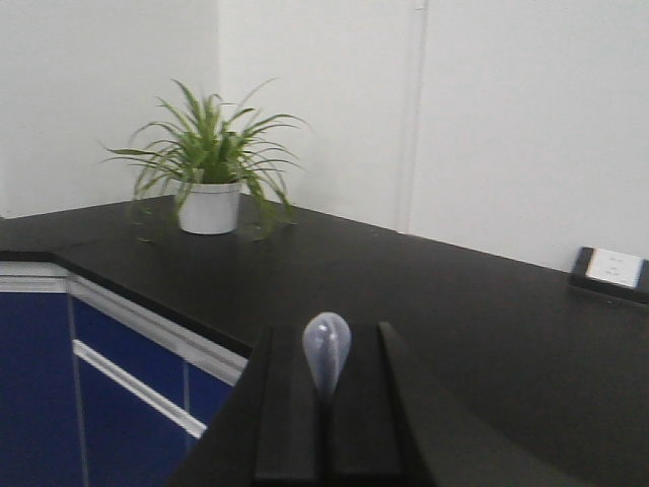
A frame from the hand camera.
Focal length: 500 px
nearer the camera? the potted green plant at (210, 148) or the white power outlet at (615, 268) the white power outlet
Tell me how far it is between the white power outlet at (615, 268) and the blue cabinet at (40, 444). roughly 129.0 cm
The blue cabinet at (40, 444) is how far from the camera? roughly 112.9 cm
